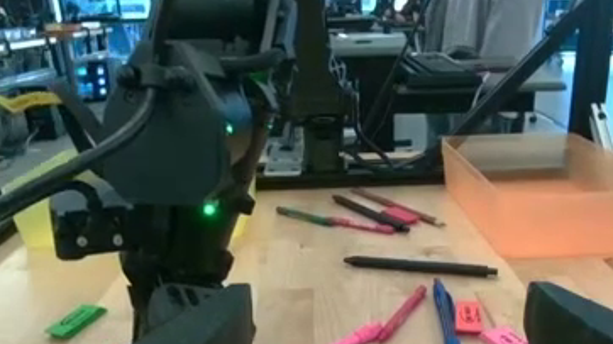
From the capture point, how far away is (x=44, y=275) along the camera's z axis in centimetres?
54.4

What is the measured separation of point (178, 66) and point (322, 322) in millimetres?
250

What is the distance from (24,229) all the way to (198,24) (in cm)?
40.1

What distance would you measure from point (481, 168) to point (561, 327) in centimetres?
68.5

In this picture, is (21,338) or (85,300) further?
(85,300)

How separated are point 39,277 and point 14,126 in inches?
182.71

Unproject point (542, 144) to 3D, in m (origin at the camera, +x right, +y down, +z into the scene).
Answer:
(0.328, -0.037, 0.743)

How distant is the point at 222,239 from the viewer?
34.8 centimetres

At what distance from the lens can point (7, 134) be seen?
4.544 metres

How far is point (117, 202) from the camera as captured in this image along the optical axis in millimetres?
322

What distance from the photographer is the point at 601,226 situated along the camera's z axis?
0.507 metres

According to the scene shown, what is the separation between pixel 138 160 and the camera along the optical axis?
265mm

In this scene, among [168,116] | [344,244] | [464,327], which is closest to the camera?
[168,116]

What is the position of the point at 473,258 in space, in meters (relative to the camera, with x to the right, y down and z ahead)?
(0.166, 0.086, 0.531)

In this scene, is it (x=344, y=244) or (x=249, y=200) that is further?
(x=344, y=244)

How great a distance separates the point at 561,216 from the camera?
0.506 metres

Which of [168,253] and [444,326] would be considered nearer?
[168,253]

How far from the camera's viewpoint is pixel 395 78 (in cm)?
117.4

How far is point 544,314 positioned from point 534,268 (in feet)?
1.459

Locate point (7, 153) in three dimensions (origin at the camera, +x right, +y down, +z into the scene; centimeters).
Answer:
(-228.6, -13.3, 436.7)

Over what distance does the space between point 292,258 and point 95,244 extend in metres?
0.263

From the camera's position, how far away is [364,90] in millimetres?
1192

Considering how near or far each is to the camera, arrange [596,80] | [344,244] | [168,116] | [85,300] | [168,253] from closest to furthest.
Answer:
[168,116]
[168,253]
[85,300]
[344,244]
[596,80]
